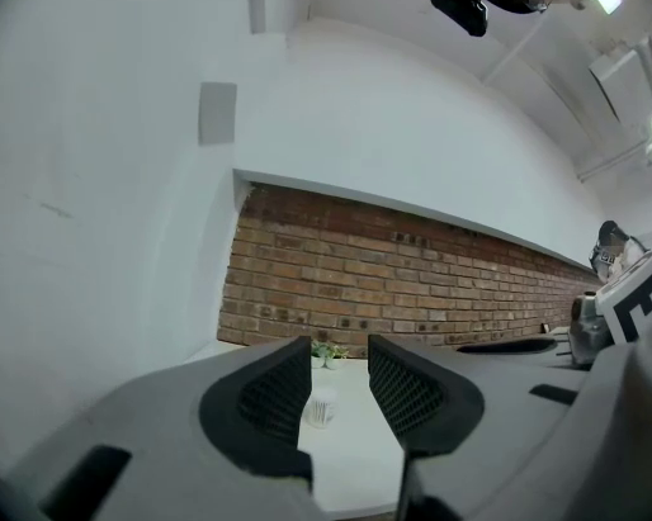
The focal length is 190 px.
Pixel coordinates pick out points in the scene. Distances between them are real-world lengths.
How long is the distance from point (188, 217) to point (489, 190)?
4.551ft

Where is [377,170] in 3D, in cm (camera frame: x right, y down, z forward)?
(20.9, -37.0, 71.3)

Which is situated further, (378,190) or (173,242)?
(378,190)

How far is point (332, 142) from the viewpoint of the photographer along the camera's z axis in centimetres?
70.2

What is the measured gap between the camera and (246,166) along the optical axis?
0.65 metres

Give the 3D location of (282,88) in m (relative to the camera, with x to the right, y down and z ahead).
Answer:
(-0.227, -0.821, 0.705)

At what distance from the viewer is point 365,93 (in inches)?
30.12

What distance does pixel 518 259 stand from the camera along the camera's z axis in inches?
37.50

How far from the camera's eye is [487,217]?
0.77 m

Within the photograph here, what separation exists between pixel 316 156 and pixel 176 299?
699 mm

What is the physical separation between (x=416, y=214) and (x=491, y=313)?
0.74 m

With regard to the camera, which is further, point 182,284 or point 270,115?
point 270,115

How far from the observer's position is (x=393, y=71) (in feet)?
2.72

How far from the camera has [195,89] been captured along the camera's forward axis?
434 millimetres

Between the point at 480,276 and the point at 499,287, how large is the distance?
191mm

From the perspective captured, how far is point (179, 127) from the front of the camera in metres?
0.45

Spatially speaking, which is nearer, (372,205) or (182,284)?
(182,284)
